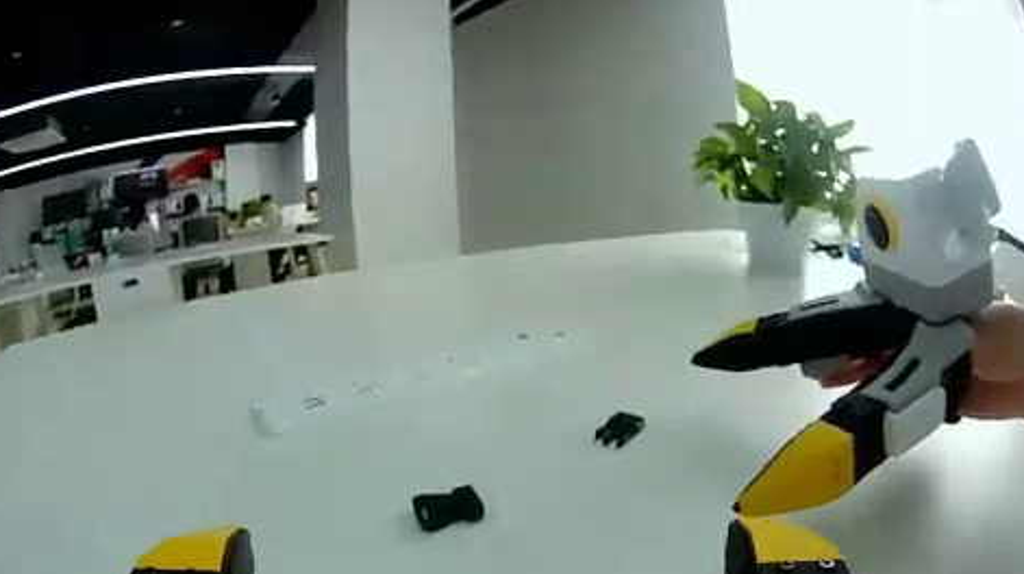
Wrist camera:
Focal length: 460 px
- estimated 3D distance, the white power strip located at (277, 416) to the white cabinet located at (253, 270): 442cm
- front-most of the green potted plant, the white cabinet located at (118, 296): the green potted plant
